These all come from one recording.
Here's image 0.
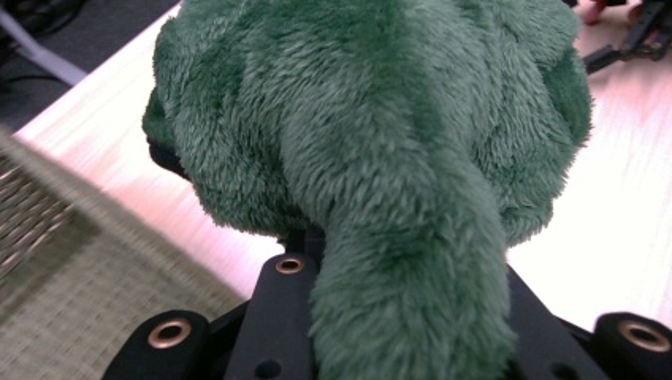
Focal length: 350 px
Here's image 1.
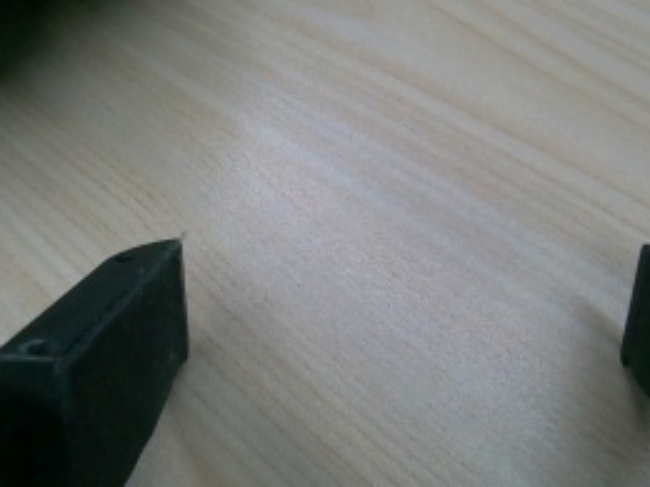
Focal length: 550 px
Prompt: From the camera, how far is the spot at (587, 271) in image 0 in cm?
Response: 27cm.

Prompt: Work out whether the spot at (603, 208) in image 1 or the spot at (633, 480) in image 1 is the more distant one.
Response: The spot at (603, 208) in image 1.

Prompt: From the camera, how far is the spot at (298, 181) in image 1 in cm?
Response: 12cm.

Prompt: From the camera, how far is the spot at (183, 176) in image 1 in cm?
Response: 12cm.

